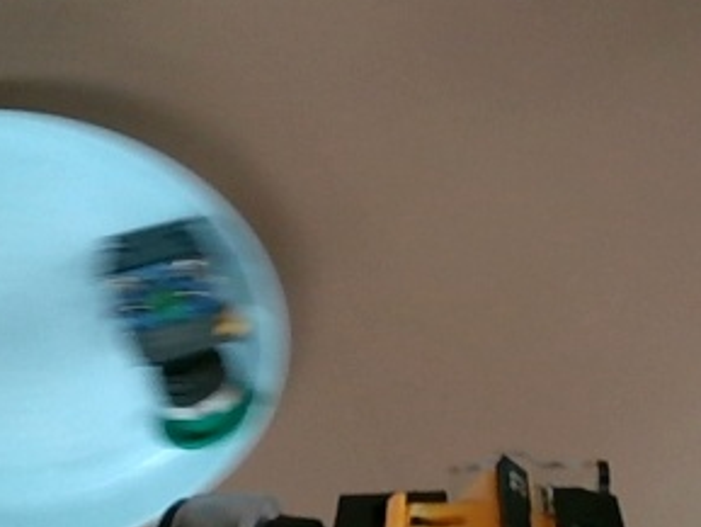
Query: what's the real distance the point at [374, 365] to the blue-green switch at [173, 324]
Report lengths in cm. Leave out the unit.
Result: 9.5
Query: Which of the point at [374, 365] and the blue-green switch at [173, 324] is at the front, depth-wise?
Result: blue-green switch at [173, 324]
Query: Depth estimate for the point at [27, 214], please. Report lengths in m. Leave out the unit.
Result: 0.334
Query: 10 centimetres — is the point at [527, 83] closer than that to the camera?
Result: no
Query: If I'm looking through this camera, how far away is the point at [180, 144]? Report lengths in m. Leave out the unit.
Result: 0.332
